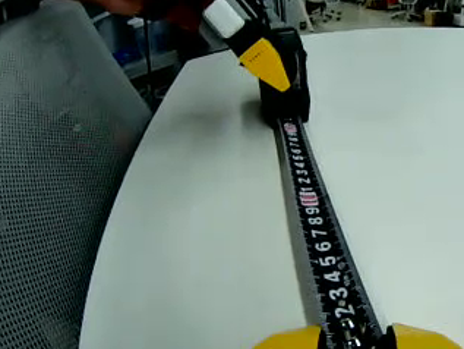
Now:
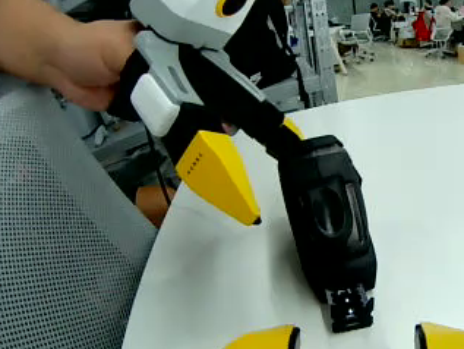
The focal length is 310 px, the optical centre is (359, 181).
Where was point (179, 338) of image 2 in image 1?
[172, 158]
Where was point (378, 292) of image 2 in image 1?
[312, 124]
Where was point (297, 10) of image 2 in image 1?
out of view
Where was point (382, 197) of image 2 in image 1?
[323, 84]
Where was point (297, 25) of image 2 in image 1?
out of view
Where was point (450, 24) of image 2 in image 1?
out of view
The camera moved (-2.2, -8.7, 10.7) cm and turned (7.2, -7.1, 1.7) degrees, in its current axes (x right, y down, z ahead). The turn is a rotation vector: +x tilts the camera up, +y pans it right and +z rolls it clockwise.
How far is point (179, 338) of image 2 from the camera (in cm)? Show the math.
Same point in image 1: (172, 158)
Lens distortion: too large to triangulate
Estimated depth ~ 16.0 cm
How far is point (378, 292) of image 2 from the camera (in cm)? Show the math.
Same point in image 1: (312, 124)
Lens distortion: too large to triangulate
Estimated depth ~ 18.8 cm
